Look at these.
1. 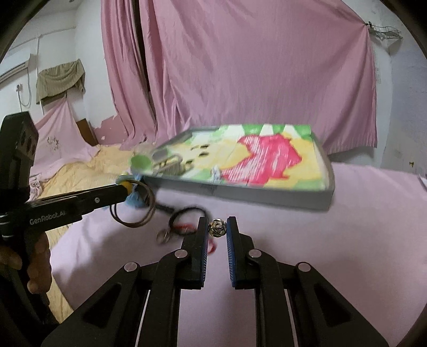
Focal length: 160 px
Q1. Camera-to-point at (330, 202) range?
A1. Estimated at 18.7 cm.

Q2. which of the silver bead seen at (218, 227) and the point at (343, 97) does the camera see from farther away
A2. The point at (343, 97) sits farther back.

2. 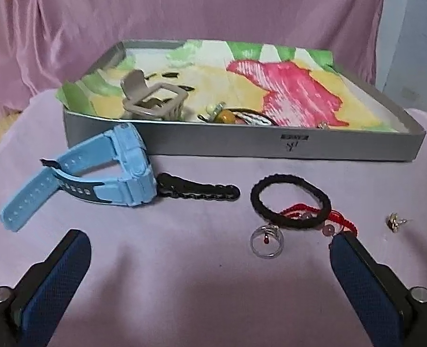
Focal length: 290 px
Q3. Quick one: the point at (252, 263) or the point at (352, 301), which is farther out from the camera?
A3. I'd go with the point at (252, 263).

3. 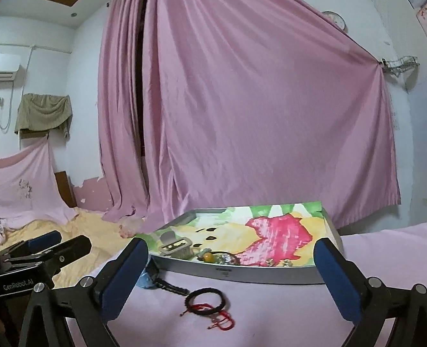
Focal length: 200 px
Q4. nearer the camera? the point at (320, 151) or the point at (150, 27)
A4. The point at (320, 151) is closer to the camera.

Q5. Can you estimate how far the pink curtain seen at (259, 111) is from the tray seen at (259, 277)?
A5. Roughly 95.8 cm in a straight line.

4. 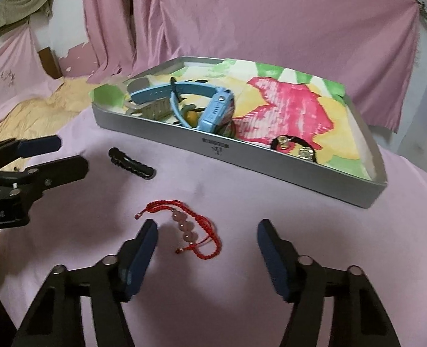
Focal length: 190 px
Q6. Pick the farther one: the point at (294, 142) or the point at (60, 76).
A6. The point at (60, 76), by depth.

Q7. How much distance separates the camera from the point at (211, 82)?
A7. Approximately 30.5 cm.

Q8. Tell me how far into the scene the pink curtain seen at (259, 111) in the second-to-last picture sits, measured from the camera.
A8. It's 103.5 cm away.

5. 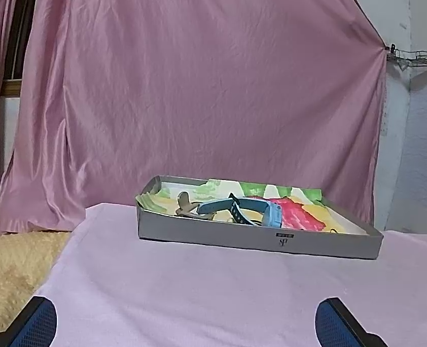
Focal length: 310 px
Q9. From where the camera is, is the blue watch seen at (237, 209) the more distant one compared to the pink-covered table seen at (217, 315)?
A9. yes

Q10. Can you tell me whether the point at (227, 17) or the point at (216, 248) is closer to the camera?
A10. I'd say the point at (216, 248).

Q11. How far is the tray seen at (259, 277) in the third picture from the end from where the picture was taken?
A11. About 22.9 cm.

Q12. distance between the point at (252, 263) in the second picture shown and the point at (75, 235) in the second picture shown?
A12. Just about 9.9 cm.

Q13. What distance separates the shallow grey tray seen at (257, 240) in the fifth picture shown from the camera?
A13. I'd say 37.2 cm.

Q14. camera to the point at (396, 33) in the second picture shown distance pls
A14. 109.8 cm from the camera.

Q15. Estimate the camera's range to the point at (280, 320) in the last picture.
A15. Its depth is about 23.5 cm.

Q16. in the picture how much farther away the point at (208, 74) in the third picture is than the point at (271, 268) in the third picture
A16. by 89.0 cm

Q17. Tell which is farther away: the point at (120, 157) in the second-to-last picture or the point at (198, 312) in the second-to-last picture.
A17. The more distant is the point at (120, 157) in the second-to-last picture.

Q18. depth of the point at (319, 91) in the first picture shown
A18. The camera is 70.2 cm from the point at (319, 91) in the first picture shown.

